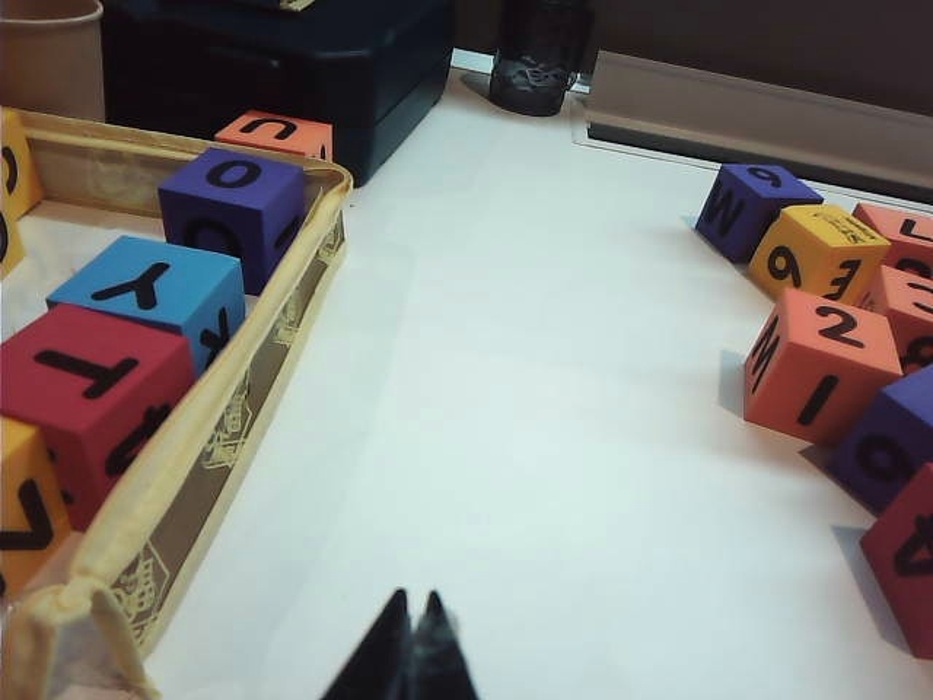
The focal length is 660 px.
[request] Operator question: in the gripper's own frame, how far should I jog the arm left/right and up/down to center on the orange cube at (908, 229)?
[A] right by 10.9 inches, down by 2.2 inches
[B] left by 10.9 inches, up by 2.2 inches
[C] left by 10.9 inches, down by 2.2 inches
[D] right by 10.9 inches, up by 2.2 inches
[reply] A
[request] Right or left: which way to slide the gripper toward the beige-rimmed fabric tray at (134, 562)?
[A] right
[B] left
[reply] B
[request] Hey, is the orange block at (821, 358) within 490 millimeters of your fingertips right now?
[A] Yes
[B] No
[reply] A
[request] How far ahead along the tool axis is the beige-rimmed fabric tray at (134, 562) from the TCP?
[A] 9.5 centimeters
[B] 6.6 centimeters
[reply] B
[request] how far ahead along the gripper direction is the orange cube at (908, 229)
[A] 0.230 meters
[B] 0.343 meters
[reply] B
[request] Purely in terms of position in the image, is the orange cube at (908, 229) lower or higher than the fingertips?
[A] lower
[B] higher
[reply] B
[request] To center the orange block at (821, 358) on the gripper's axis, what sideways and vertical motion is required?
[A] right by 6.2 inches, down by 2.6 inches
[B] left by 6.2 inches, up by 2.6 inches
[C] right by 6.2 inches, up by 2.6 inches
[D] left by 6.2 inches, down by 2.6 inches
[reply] A
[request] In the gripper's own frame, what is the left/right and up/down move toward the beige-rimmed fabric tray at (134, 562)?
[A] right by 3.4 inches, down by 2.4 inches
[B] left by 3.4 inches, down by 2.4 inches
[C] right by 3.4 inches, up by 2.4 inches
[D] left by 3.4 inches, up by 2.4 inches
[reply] B
